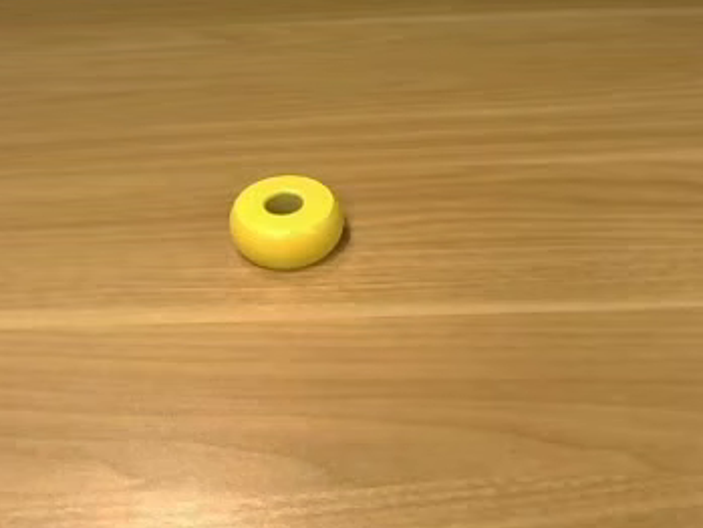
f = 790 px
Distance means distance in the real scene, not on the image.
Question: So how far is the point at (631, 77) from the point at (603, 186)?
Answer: 11.8 cm

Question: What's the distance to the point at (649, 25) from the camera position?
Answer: 51.5 cm

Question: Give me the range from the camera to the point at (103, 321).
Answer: 31.3 cm

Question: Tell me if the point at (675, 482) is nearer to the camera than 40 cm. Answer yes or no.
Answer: yes

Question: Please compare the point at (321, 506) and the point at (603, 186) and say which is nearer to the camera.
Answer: the point at (321, 506)

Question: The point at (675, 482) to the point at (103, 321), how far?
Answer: 21.8 cm

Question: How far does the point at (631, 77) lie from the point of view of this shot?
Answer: 45.9 cm

